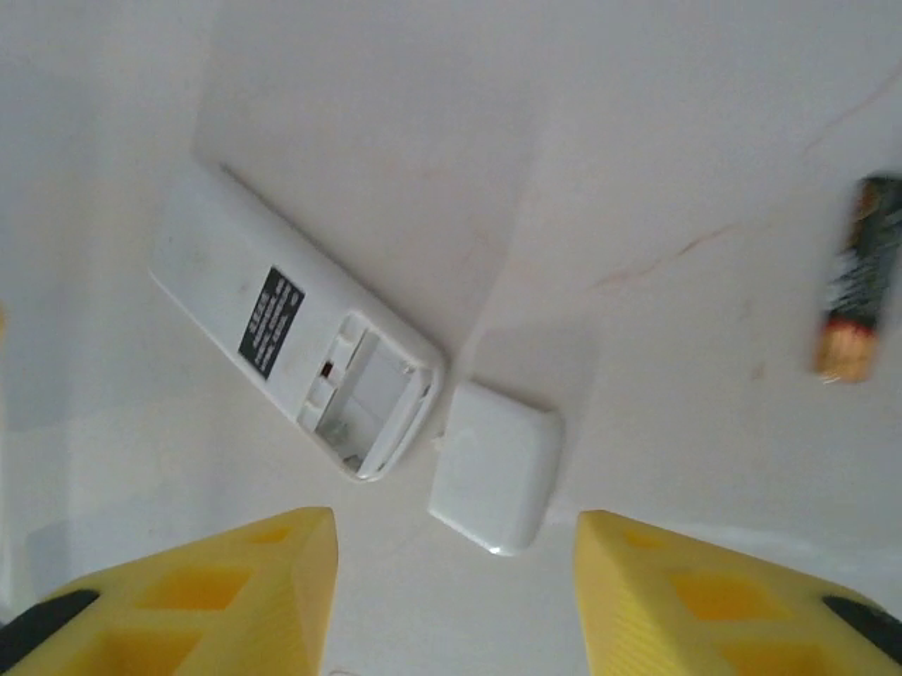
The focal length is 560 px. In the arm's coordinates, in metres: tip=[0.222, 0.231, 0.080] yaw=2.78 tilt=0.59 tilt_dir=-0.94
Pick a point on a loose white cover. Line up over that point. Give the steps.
Loose white cover: pixel (495, 465)
Going straight down, the gripper lands at: (581, 423)
Offset right in the picture ≈ -0.023 m
Offset up in the picture ≈ -0.014 m
Picture right, in the arm's axes = (cos(yaw), sin(yaw)) = (cos(2.78), sin(2.78)) = (-0.935, 0.354)
Picture up, in the arm's axes = (-sin(yaw), cos(yaw)) = (-0.354, -0.935)
Move = offset right × picture right + offset up × picture up = -0.023 × (-0.935, 0.354) + (-0.014) × (-0.354, -0.935) = (0.026, 0.005) m
Goal = tip + move = (0.222, 0.231) + (0.026, 0.005) = (0.248, 0.236) m
Distance to move = √(0.026² + 0.005²) = 0.026 m
Lined up already (within 0.02 m)? 0.026 ≥ 0.02, so no
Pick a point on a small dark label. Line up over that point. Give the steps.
Small dark label: pixel (269, 320)
Going straight down, the gripper lands at: (581, 423)
Offset right in the picture ≈ -0.102 m
Offset up in the picture ≈ 0.024 m
Picture right, in the arm's axes = (cos(yaw), sin(yaw)) = (cos(2.78), sin(2.78)) = (-0.935, 0.354)
Picture up, in the arm's axes = (-sin(yaw), cos(yaw)) = (-0.354, -0.935)
Move = offset right × picture right + offset up × picture up = -0.102 × (-0.935, 0.354) + 0.024 × (-0.354, -0.935) = (0.087, -0.059) m
Goal = tip + move = (0.222, 0.231) + (0.087, -0.059) = (0.309, 0.172) m
Distance to move = √(0.087² + (-0.059)²) = 0.105 m
Lined up already (within 0.02 m)? 0.105 ≥ 0.02, so no
